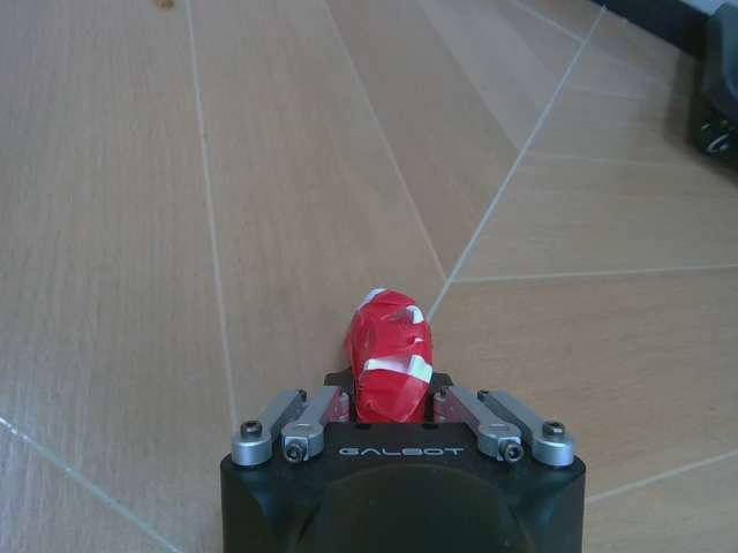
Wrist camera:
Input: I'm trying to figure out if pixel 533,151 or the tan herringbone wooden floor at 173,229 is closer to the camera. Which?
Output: the tan herringbone wooden floor at 173,229
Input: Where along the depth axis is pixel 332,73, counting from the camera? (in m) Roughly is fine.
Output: around 0.40 m
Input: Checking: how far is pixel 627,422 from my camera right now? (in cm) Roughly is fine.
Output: around 26 cm
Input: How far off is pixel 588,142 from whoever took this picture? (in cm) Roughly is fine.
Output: around 47 cm
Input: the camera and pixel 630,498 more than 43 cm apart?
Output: no
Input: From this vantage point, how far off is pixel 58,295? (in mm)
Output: around 209 mm
